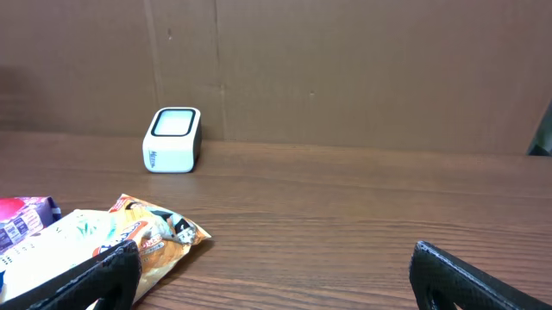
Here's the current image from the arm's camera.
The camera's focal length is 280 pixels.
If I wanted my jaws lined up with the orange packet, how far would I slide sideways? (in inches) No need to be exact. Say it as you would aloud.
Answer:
Five inches to the left.
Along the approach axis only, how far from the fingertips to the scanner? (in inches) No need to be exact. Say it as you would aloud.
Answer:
Fifteen inches.
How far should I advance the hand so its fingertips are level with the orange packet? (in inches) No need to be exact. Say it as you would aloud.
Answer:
Six inches.
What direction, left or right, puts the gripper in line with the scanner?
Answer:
Left.
